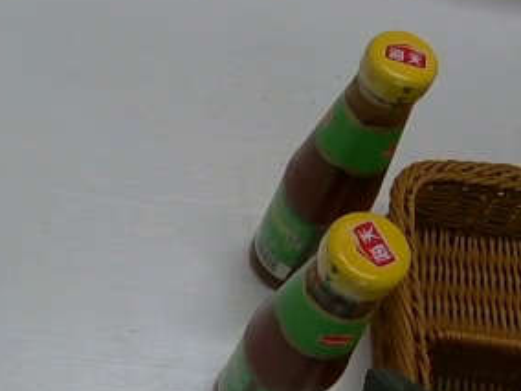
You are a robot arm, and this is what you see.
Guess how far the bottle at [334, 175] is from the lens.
36.8 cm

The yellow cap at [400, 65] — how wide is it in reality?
3.2 cm

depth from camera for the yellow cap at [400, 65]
31.2 cm

